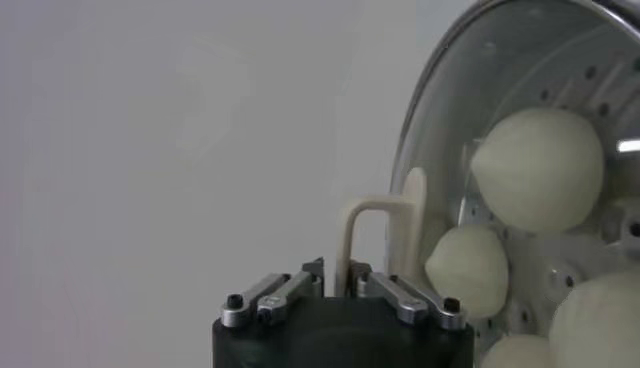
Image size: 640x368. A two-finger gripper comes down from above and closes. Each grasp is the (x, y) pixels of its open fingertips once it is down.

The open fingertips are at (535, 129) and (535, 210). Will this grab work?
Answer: No

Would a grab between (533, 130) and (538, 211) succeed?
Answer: No

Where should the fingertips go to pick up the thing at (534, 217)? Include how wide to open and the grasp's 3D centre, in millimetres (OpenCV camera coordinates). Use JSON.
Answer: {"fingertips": [[534, 99], [536, 242]], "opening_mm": 89, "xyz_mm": [133, -12, 202]}

